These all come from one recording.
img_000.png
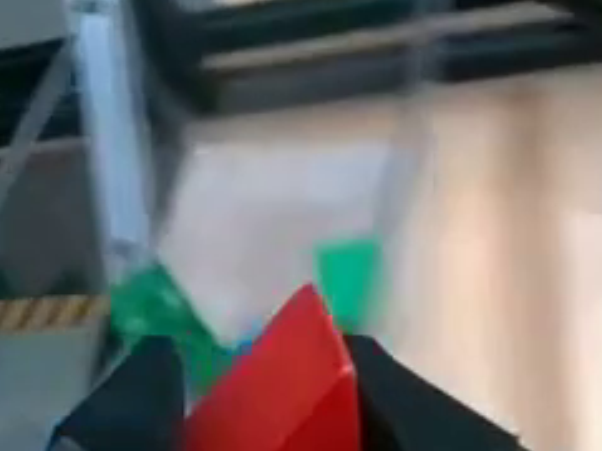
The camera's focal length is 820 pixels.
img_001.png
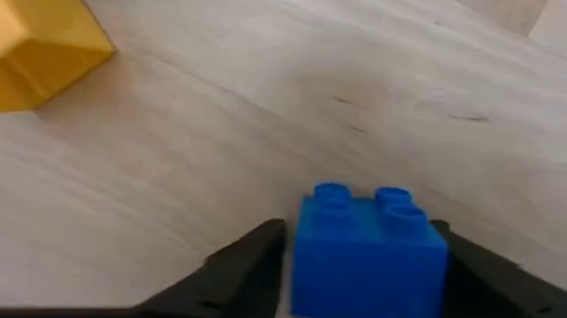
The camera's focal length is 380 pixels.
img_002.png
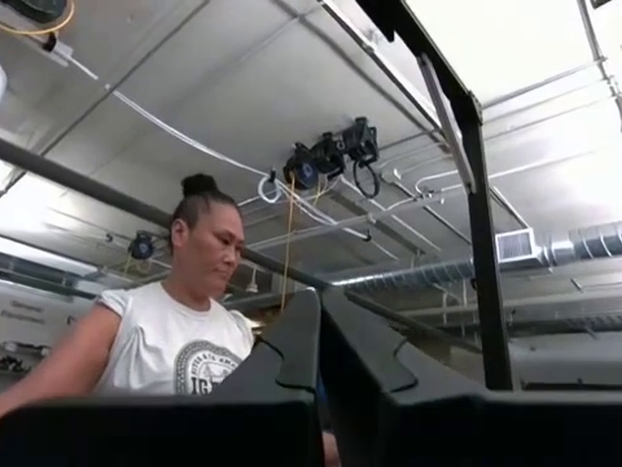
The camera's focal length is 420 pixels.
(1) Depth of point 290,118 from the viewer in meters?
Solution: 3.065 metres.
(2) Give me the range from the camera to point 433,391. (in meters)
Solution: 0.061 metres.
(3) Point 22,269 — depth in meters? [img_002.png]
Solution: 5.117 metres.
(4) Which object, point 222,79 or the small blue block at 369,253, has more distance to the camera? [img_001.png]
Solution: Point 222,79.
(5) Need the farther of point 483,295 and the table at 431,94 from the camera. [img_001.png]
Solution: The table at 431,94.
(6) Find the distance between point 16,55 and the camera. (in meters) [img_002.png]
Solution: 2.548 metres.
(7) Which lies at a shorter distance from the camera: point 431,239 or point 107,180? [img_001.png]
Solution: Point 431,239.
